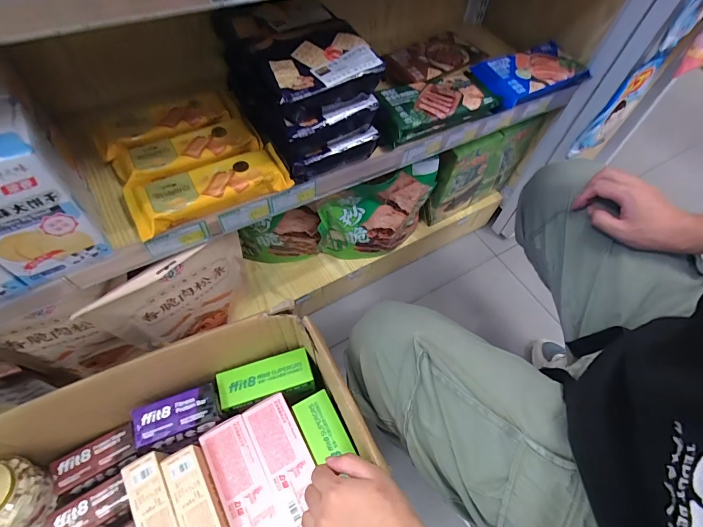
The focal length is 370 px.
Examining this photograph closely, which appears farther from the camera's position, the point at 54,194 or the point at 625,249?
the point at 625,249

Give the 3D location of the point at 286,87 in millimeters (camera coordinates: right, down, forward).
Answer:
(-74, -200, 415)

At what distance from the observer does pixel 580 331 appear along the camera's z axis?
0.55m

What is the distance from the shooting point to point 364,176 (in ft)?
1.91

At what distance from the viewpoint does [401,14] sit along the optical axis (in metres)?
0.73

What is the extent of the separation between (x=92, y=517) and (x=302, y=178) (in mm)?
535

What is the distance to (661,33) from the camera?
0.57 meters

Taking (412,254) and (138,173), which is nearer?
(138,173)

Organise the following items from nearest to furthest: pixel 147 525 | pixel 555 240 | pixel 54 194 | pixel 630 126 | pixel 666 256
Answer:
1. pixel 54 194
2. pixel 147 525
3. pixel 666 256
4. pixel 555 240
5. pixel 630 126

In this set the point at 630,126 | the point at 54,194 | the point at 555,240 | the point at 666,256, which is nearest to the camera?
the point at 54,194

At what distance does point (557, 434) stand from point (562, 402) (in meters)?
0.07

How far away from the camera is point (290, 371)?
56.0cm

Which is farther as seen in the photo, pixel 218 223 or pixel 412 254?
pixel 412 254

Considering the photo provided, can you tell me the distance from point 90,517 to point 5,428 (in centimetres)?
16.9

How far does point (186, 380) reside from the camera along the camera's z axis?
1.765 feet

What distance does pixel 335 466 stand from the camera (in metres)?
0.40

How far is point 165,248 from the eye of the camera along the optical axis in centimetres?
48.1

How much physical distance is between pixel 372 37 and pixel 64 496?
0.98 metres

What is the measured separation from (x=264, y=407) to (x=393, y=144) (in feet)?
1.44

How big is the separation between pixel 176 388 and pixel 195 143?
35.6 cm

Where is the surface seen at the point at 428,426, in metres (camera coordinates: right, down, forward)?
(0.093, 0.195, 0.437)

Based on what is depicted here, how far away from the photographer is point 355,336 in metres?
0.54

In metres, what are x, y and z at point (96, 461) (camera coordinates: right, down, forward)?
(-0.361, 0.280, 0.518)
